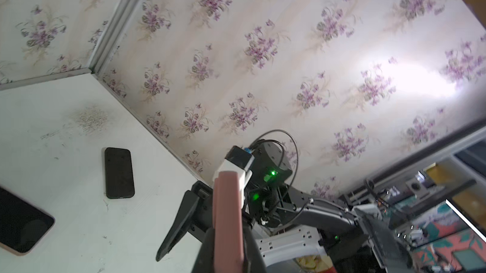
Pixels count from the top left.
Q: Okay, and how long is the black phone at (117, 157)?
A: 14.8 cm
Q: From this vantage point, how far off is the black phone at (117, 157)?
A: 62.1 cm
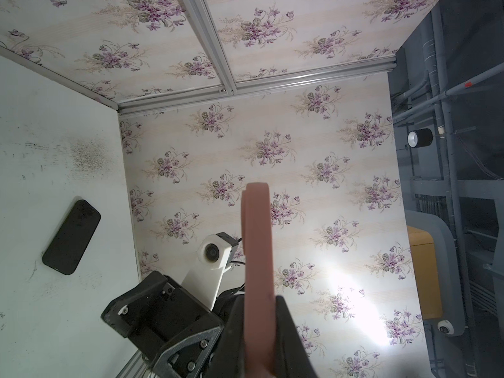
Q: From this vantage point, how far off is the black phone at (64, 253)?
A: 46.6 cm
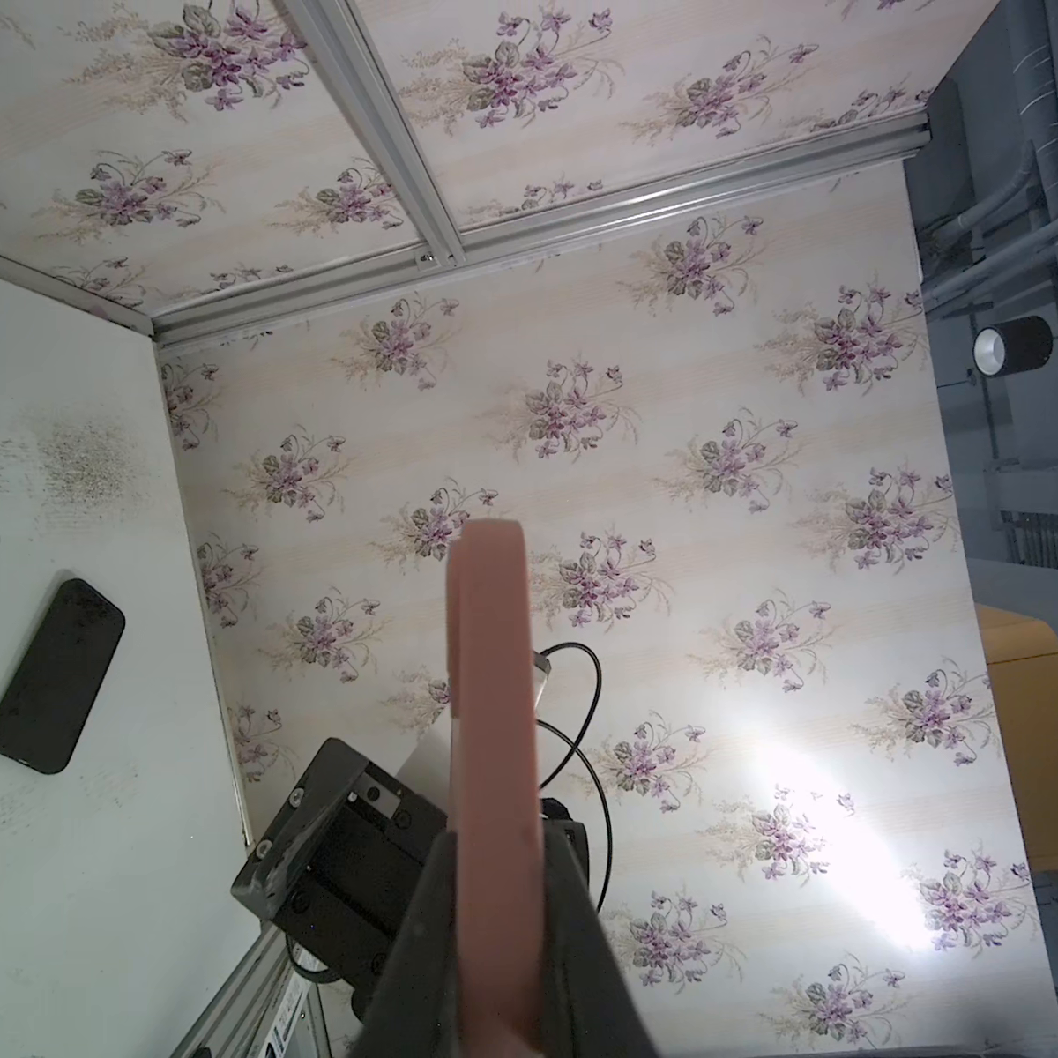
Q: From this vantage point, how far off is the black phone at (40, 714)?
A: 49.7 cm
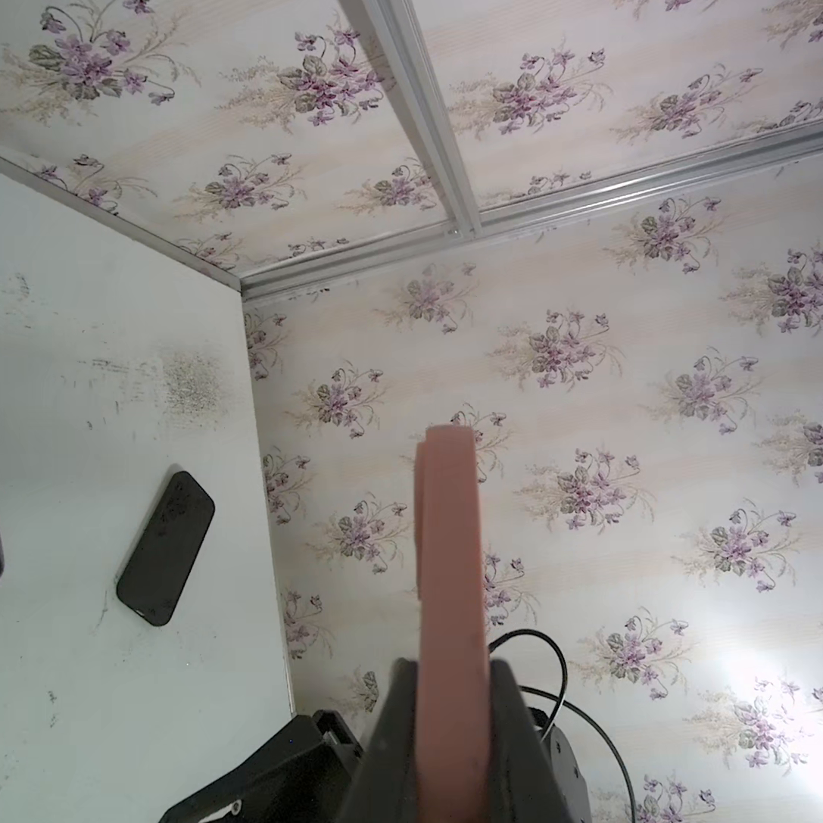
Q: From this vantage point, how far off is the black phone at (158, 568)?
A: 54.6 cm
